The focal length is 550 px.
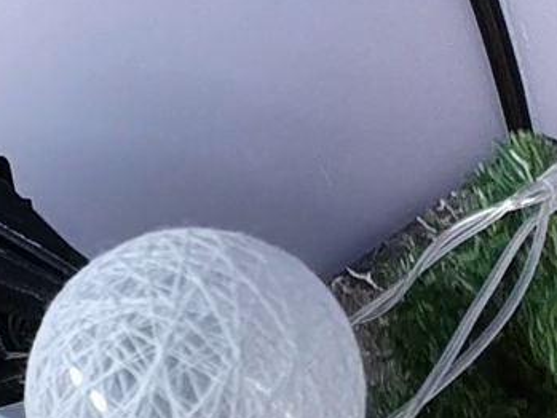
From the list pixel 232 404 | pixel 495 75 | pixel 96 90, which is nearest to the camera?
pixel 232 404

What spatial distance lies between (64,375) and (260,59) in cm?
59.1

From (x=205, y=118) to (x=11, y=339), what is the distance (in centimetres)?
48.3

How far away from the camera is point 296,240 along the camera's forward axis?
71.3 centimetres

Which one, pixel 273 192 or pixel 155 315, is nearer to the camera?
pixel 155 315

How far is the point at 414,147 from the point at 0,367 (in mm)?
673

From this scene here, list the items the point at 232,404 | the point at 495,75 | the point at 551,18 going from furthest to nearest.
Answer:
the point at 495,75
the point at 551,18
the point at 232,404

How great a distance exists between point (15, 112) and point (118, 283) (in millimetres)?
535

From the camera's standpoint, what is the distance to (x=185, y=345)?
60mm

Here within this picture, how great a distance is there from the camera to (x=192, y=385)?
5.8cm

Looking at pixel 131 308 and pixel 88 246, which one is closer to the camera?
pixel 131 308

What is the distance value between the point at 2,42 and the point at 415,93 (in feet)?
1.691

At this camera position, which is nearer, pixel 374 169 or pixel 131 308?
pixel 131 308

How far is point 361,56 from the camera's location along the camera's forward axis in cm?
67.1

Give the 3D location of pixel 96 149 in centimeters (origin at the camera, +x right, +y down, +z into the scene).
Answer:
(-19.6, -6.8, 57.1)

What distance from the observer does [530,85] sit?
74.5cm

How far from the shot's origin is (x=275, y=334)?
0.210 feet

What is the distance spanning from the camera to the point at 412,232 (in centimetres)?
69.1

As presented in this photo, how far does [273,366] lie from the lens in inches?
2.46

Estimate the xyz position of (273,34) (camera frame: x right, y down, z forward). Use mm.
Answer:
(-2, -203, 615)

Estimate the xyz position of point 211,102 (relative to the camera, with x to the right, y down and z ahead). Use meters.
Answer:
(-0.074, -0.121, 0.610)

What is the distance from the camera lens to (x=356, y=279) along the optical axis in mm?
664
